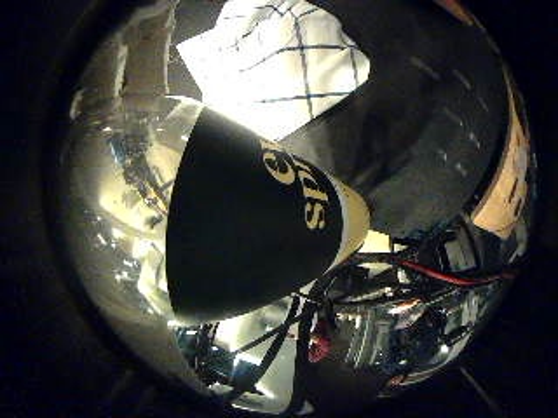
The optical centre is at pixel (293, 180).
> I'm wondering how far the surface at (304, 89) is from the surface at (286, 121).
about 0.047 m
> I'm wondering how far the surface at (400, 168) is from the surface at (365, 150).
about 0.069 m
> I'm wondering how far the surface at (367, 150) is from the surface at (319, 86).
about 0.120 m
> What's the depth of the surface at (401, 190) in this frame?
about 0.197 m
